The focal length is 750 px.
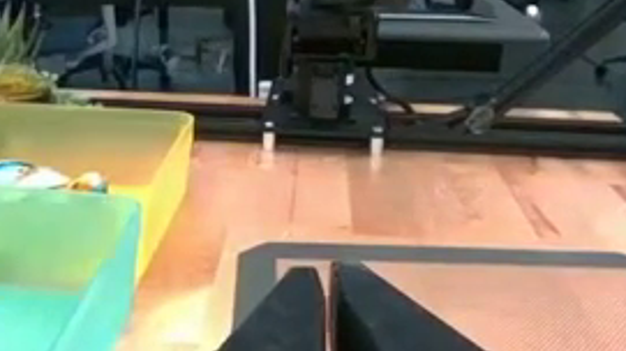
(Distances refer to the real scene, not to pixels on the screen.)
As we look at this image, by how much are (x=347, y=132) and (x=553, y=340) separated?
35.0 centimetres

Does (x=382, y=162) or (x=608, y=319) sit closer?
(x=608, y=319)

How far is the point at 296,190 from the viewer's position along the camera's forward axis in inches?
25.53

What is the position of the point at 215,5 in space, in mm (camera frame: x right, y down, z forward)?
(-140, -241, 1050)

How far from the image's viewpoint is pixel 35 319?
16.98 inches

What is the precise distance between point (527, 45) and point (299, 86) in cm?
43.8

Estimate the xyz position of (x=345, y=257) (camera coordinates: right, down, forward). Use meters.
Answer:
(0.021, 0.058, 0.534)

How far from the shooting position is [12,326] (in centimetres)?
42.2

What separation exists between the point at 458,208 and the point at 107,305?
33.2 cm

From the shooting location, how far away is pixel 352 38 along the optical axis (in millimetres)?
723

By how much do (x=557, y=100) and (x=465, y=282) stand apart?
463 millimetres

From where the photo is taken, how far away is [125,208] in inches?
17.52

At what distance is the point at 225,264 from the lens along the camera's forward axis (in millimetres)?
517

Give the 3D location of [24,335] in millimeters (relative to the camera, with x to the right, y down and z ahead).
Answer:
(-167, 92, 415)

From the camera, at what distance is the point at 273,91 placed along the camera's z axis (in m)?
0.81

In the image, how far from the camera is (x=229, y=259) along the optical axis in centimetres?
52.1

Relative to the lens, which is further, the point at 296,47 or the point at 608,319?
the point at 296,47

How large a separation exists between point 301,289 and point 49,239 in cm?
39.8

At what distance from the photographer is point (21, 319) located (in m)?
0.43

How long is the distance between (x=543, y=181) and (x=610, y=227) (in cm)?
10.4
